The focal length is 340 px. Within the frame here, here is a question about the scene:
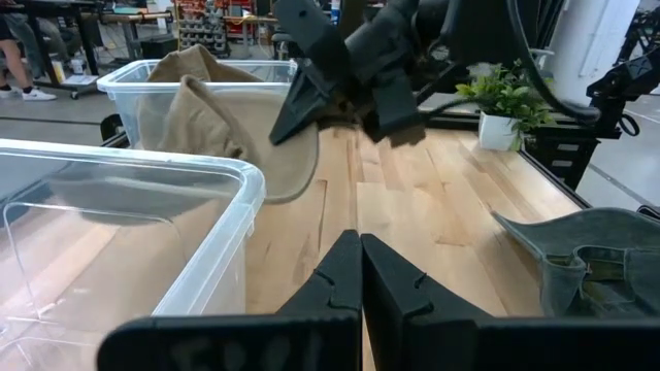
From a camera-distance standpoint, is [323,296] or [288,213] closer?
[323,296]

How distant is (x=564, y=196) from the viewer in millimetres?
510

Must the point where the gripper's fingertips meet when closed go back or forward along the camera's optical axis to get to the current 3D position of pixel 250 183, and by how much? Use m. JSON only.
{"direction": "forward", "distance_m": 0.094}

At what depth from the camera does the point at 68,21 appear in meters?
3.585

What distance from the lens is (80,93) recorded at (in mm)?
3571

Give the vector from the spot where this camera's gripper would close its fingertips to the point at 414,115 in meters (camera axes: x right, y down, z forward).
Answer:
(0.056, -0.078, 0.161)

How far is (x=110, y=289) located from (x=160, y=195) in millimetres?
154

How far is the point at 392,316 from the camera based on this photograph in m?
0.068

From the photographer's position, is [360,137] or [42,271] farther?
[360,137]

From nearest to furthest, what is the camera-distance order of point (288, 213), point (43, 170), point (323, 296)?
point (323, 296), point (43, 170), point (288, 213)

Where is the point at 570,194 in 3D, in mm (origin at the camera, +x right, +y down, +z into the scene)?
(370, 9, 515)

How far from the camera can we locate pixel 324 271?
0.076 metres

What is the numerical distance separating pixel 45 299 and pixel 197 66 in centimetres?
31.5

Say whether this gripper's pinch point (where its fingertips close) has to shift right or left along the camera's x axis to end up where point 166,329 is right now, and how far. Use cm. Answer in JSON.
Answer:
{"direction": "left", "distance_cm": 2.8}

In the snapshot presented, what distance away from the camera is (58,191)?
234 millimetres

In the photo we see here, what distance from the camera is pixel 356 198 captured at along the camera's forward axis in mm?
477

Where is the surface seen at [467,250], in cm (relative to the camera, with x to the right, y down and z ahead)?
(15.6, 7.2, 38.6)

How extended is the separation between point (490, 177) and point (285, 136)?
1.288 ft

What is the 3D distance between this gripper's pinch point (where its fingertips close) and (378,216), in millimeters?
335

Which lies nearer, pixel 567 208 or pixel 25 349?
pixel 25 349

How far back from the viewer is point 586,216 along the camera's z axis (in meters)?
0.396

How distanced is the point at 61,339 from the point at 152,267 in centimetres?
9.1

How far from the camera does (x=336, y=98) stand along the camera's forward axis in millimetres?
280

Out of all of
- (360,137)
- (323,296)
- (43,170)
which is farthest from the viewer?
(360,137)

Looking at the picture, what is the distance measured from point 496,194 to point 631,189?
8.068 ft

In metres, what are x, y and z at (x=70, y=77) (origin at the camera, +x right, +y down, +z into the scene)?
(-2.944, -1.245, 3.704)

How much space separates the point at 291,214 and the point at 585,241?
346 mm
